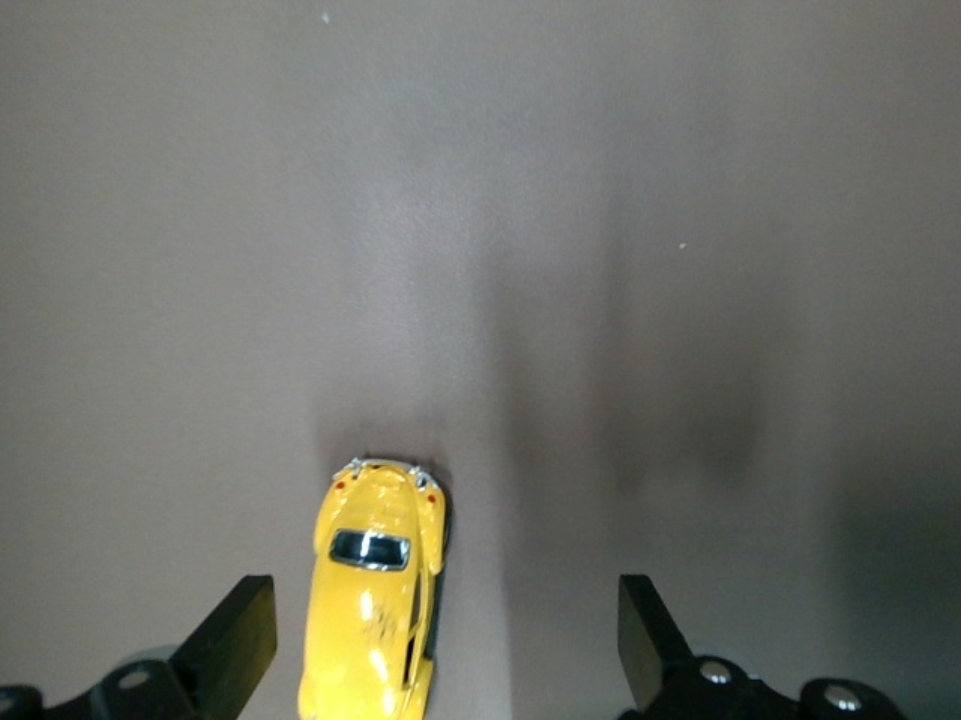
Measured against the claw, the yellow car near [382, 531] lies left.
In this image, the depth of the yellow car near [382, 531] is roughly 0.19 m.
